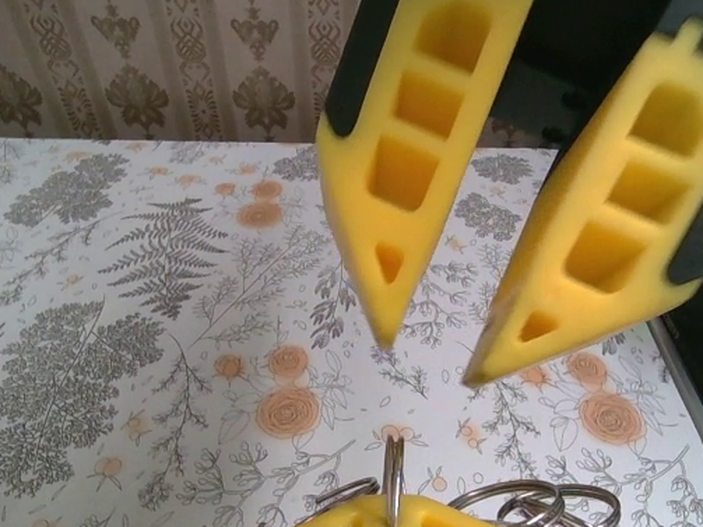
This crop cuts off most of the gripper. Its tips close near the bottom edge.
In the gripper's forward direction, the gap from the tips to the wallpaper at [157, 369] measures 24.0 cm.
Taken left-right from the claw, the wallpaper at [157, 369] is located 15.1 cm to the left.
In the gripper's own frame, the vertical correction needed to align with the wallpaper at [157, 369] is 11.3 cm down.
